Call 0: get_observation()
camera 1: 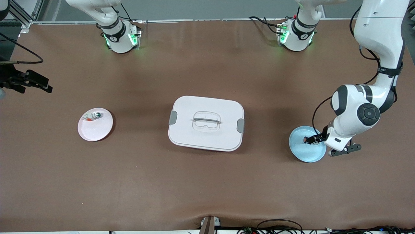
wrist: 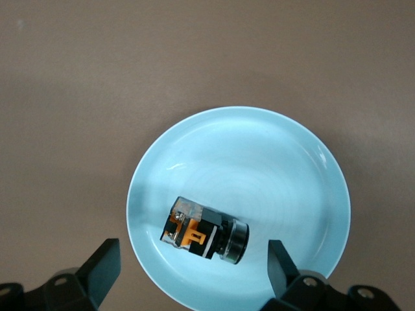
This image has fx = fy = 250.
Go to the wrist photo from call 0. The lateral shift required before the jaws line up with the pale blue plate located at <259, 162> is 5 centimeters to the right.
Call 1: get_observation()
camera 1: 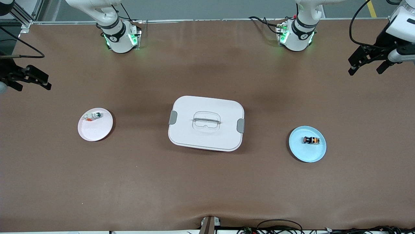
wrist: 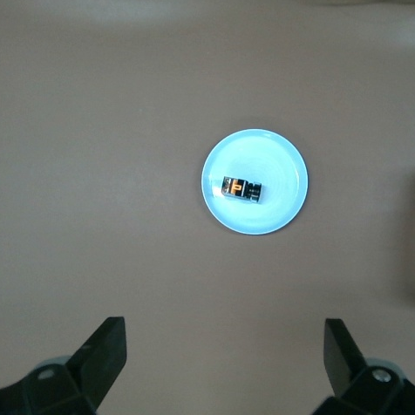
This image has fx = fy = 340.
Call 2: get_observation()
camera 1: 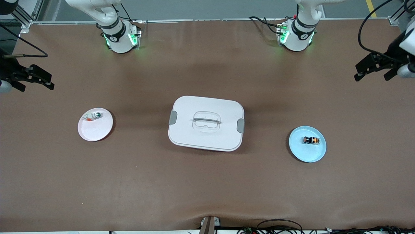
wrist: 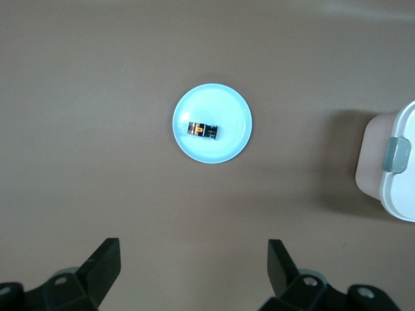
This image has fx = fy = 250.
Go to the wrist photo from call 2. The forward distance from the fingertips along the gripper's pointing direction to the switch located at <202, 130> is 41 centimeters.
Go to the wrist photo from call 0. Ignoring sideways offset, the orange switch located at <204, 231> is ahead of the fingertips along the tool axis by 3 centimeters.
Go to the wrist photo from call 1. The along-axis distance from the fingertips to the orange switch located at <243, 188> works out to 41 centimeters.
